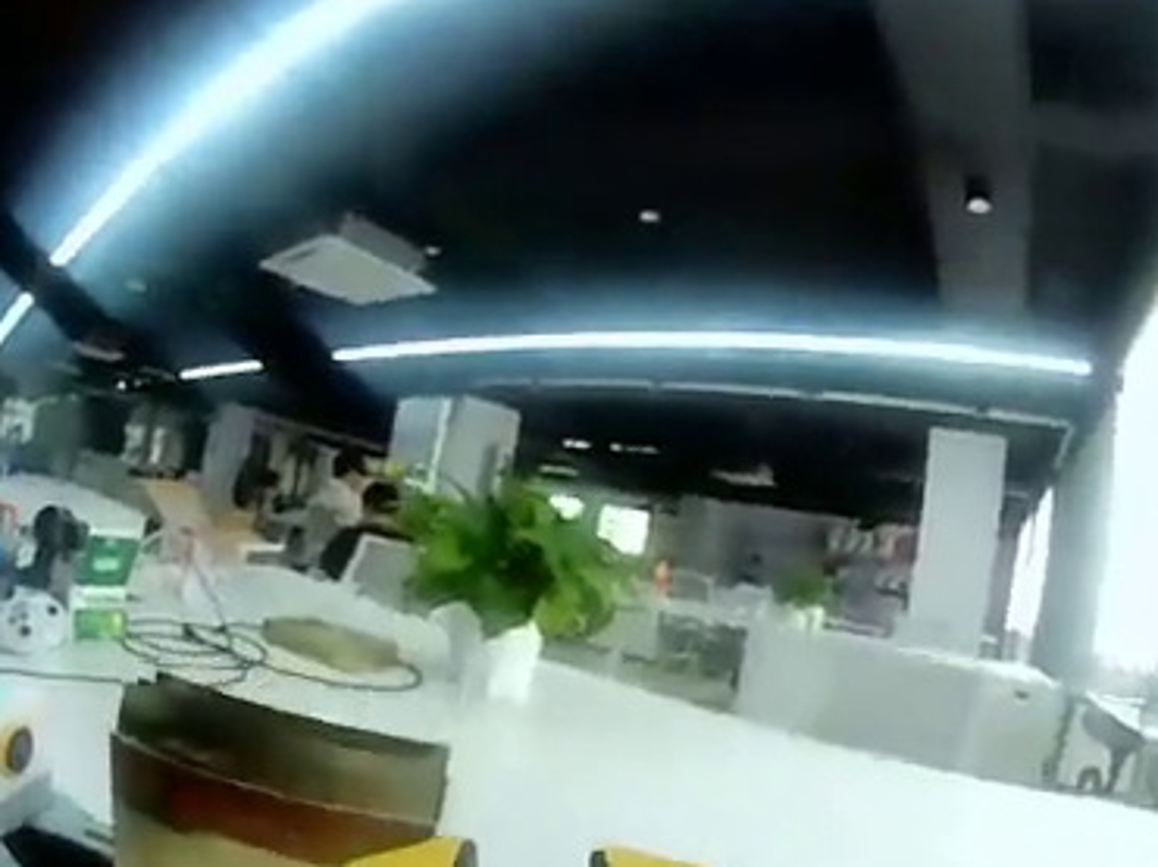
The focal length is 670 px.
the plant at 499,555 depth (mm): 902
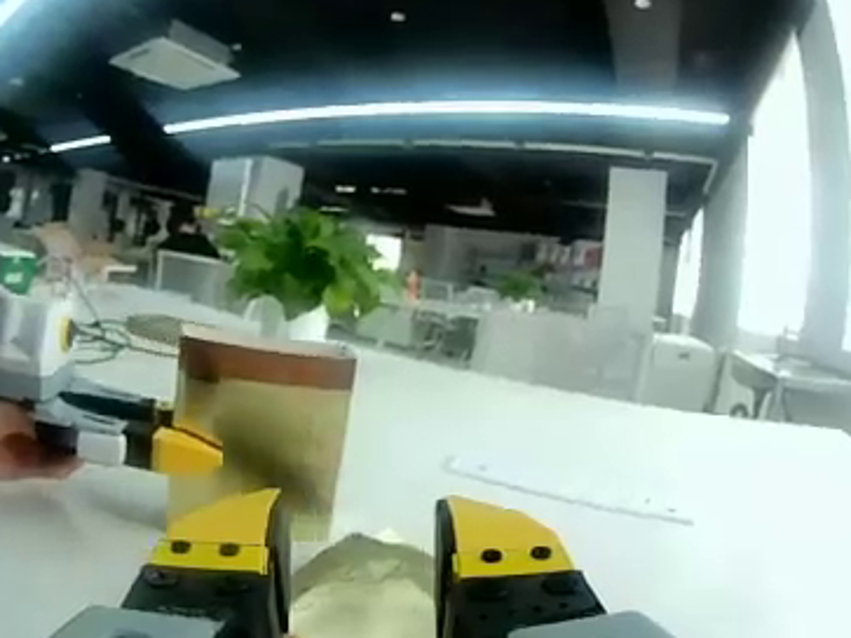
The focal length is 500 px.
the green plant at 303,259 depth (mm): 929
